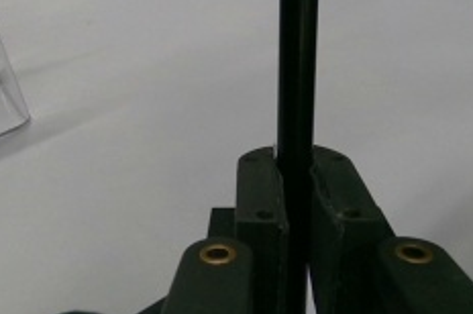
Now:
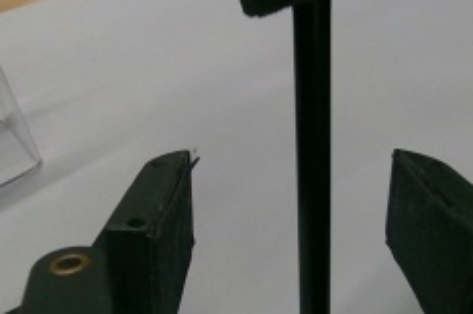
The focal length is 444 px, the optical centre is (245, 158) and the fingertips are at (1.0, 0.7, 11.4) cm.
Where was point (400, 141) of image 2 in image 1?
[401, 121]
